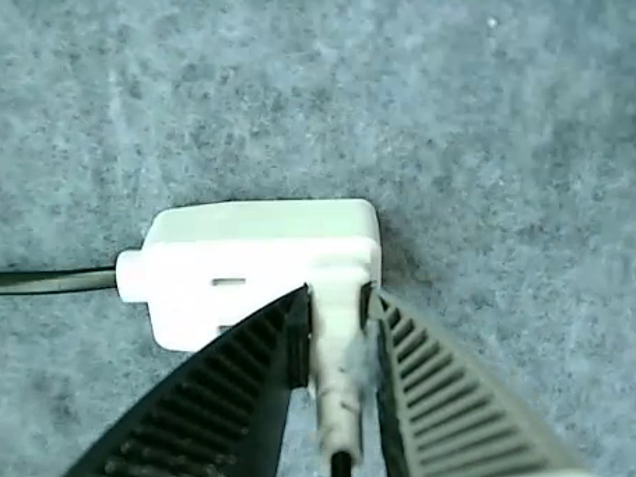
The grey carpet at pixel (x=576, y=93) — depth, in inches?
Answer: 5.0 in
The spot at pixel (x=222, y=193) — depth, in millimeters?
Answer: 140 mm
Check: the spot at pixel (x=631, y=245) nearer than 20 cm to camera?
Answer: yes
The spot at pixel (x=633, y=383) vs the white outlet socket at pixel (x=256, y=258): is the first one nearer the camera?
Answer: no
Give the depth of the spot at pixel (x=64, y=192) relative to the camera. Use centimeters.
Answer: 14.0 cm
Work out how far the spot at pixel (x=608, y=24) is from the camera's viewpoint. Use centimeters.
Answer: 12.1 cm
